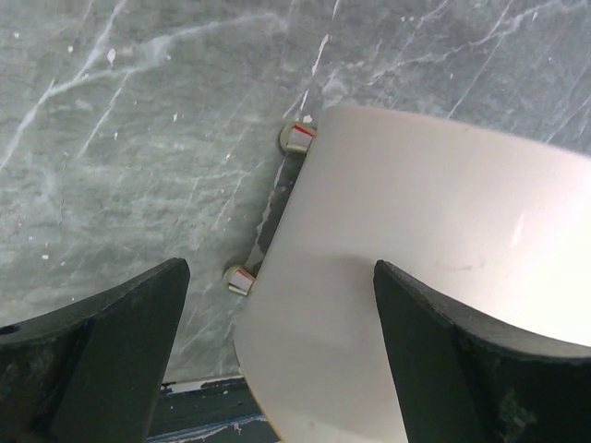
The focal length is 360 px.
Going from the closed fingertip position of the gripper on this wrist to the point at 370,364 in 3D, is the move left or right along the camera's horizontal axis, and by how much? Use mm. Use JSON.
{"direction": "right", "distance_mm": 31}

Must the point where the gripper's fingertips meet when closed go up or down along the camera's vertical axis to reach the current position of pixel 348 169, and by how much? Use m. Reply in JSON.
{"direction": "up", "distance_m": 0.047}

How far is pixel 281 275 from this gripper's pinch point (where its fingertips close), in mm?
46

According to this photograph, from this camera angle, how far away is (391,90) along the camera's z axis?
32.9 centimetres

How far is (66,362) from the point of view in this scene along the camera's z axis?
71 millimetres

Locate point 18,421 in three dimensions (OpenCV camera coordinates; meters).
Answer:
(-0.049, 0.035, 0.063)

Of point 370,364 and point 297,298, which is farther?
point 297,298

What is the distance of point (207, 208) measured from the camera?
0.902 feet

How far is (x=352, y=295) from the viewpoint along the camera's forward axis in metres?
0.17

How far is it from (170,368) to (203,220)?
142 mm

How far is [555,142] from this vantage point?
1.807ft

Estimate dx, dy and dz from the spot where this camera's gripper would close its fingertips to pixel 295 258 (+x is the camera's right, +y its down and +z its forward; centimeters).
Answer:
(-0.1, -0.1, 3.9)

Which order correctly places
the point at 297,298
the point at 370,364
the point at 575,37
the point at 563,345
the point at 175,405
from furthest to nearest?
the point at 575,37
the point at 175,405
the point at 297,298
the point at 370,364
the point at 563,345

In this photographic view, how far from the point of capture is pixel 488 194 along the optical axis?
149 mm

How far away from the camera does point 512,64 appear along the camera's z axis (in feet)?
1.35

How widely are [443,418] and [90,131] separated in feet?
0.74

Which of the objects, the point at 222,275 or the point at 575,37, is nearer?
the point at 222,275

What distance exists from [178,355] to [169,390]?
0.04 m

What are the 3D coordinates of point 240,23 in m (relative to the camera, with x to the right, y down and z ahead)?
(-0.035, -0.131, 0.235)

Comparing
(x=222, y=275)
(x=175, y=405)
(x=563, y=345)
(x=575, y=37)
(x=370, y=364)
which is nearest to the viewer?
(x=563, y=345)

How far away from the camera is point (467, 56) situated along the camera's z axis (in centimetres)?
36.6

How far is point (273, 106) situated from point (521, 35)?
12.70 inches

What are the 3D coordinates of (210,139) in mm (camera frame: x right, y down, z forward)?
(-60, -59, 255)

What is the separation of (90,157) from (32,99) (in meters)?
0.04

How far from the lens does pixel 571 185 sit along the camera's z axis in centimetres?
14.4

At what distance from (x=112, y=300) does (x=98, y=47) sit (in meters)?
0.17
